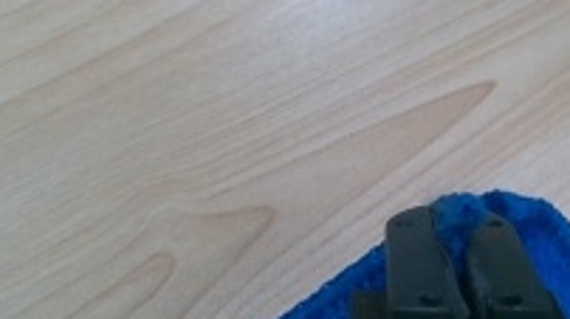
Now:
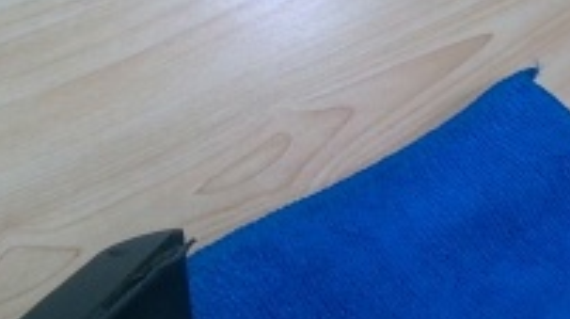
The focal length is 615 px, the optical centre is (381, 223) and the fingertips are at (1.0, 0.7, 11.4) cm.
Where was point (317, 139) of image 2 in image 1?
[215, 263]
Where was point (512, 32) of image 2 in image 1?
[524, 78]
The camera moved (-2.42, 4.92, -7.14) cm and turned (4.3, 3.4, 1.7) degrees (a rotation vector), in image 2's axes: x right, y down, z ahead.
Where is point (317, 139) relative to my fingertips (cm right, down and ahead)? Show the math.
Match in image 1: (215, 263)
Lens distortion: small
With the camera's turn undone = (215, 263) rotated by (-4.3, -3.4, -1.7) degrees = (176, 316)
Disparity in y = 316 − 139 = 177 px
Pixels from centre = 316 − 223 = 93 px
Depth = (focal length × move down − pixels from centre × move ahead) / disparity = (615 × 4.92 − 93 × (-7.14)) / 177 = (3025.8 − (-664.02)) / 177 = 3689.82 / 177 = 20.8 cm
Right of the camera = (x − centre x) × depth / focal length = (317 − 381) × 20.8 / 615 = -2.2 cm
Down from the camera = (y − centre y) × depth / focal length = (139 − 223) × 20.8 / 615 = -2.8 cm
From the fingertips = (right, down, depth) − fingertips = (-2.2, -2.8, 20.8) − (1.0, 0.7, 11.4) = (-3.2, -3.5, 9.4) cm
Would closing now pinch that exact spot? no
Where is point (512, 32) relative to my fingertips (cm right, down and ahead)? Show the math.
Match in image 1: (524, 78)
Lens distortion: small
With the camera's turn undone = (524, 78) rotated by (-4.3, -3.4, -1.7) degrees = (481, 124)
Disparity in y = 124 − 32 = 92 px
Pixels from centre = 124 − 223 = -99 px
Depth = (focal length × move down − pixels from centre × move ahead) / disparity = (615 × 4.92 − (-99) × (-7.14)) / 92 = (3025.8 − 706.86) / 92 = 2318.94 / 92 = 25.2 cm
Right of the camera = (x − centre x) × depth / focal length = (512 − 381) × 25.2 / 615 = 5.4 cm
Down from the camera = (y − centre y) × depth / focal length = (32 − 223) × 25.2 / 615 = -7.8 cm
From the fingertips = (right, down, depth) − fingertips = (5.4, -7.8, 25.2) − (1.0, 0.7, 11.4) = (4.4, -8.5, 13.8) cm
Would closing now pinch that exact spot? no
